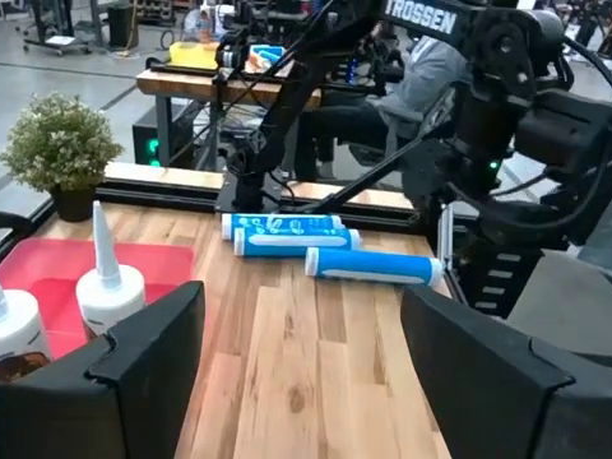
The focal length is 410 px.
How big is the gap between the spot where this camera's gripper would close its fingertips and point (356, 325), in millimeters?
523

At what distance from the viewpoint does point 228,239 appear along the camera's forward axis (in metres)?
0.749

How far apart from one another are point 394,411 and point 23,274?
55.2cm

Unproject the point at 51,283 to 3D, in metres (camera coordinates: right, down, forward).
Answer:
(-0.388, 0.083, 0.597)

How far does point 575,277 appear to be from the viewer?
2.320 meters

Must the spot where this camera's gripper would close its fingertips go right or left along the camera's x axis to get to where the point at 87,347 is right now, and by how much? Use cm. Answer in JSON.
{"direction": "left", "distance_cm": 3.9}

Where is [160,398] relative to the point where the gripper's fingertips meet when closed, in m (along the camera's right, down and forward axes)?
(-0.028, 0.011, -0.036)

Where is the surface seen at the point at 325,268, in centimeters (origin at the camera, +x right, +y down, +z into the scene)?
(3.0, 6.2, 66.4)

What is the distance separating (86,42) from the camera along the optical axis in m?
4.882

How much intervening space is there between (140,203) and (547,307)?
1.991 metres

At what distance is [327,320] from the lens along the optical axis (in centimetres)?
61.4

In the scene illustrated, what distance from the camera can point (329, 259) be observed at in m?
0.666

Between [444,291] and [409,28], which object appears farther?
[444,291]

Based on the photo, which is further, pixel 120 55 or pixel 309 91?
pixel 120 55

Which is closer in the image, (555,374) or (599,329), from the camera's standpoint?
(555,374)

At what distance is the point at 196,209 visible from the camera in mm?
822

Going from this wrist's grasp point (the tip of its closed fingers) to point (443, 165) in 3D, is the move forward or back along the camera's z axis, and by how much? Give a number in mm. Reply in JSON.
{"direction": "forward", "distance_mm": 379}

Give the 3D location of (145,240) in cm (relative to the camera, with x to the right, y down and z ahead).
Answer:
(-28.9, 2.0, 72.4)

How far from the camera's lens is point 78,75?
4194 mm

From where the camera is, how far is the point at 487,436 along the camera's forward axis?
0.074m

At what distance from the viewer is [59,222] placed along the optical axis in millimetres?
730

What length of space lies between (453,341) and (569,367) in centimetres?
2.1

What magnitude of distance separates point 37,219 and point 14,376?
1.740 feet

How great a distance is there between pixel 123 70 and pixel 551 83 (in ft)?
16.446

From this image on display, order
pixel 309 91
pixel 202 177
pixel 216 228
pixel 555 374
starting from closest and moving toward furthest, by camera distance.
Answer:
pixel 555 374 → pixel 309 91 → pixel 216 228 → pixel 202 177

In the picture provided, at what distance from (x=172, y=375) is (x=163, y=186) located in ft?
2.738

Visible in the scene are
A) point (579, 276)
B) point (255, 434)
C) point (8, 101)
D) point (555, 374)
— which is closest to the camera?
point (555, 374)
